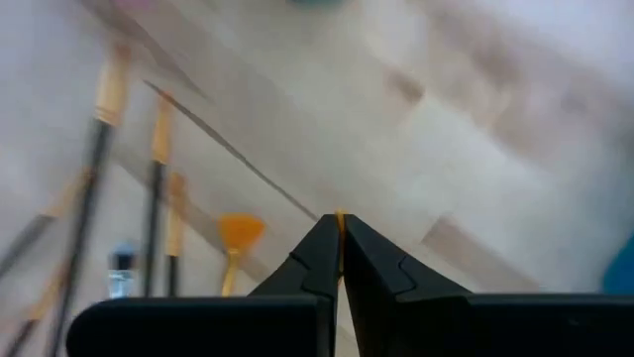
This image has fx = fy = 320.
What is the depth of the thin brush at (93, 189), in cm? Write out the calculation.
Physical size: about 14.7 cm
Edge pixels: (69, 312), (122, 46)
Size in the image = sqrt((122 - 69)^2 + (312 - 46)^2) = 271 px
Distance from the camera = focal length * physical size / size in the image = 320 * 14.7 / 271 = 17.4 cm
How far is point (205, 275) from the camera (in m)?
0.166
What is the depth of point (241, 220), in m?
0.166
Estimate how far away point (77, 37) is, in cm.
18.1
